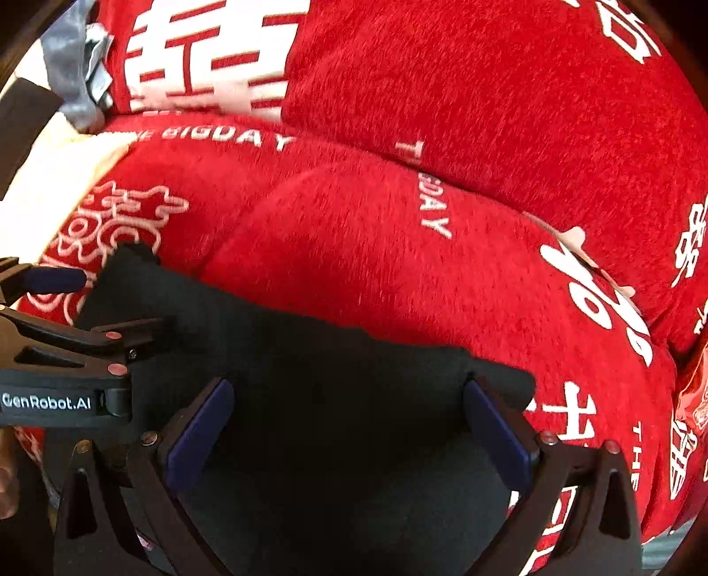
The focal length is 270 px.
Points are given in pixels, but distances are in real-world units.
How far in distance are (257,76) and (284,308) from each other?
321 mm

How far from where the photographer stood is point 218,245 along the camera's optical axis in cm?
22.8

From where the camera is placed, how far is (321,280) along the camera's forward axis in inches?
8.01

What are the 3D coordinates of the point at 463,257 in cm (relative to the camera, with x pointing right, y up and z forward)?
(11.1, 4.4, 24.6)

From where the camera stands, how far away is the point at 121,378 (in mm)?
63

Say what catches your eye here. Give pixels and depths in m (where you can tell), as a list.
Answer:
- red back cushion (487, 89): 0.193 m
- red packet (695, 399)
- red seat cushion (354, 248): 0.226 m

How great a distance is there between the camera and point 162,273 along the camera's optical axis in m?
0.132

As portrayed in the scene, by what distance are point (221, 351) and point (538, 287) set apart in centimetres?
30.4

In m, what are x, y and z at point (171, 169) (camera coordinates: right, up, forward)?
(-0.209, 0.157, 0.244)

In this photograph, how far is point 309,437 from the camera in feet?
0.354

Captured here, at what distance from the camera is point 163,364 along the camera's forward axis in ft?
0.368

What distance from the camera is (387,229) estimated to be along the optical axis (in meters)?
0.246

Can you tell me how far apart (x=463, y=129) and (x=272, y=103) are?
252 mm

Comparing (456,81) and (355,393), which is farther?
(456,81)

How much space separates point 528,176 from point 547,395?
9.61 inches

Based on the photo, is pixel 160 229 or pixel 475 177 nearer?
pixel 160 229

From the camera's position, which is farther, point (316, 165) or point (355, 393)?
point (316, 165)

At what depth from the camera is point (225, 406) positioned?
10.0 cm
